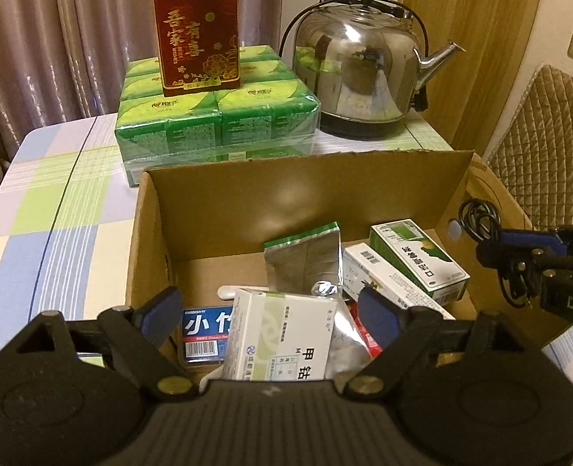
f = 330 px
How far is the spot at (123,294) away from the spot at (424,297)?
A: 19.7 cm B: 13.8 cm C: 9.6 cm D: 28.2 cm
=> D: 28.2 cm
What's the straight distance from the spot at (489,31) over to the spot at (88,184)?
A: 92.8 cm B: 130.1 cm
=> A: 92.8 cm
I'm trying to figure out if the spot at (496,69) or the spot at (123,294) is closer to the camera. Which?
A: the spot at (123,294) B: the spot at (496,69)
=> A: the spot at (123,294)
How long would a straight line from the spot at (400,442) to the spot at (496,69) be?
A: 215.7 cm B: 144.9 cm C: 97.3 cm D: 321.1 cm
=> C: 97.3 cm
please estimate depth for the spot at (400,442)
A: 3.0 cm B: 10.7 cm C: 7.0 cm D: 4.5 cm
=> D: 4.5 cm
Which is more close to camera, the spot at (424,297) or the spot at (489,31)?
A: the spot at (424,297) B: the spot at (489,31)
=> A: the spot at (424,297)
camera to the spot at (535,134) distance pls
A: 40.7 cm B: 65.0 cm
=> B: 65.0 cm
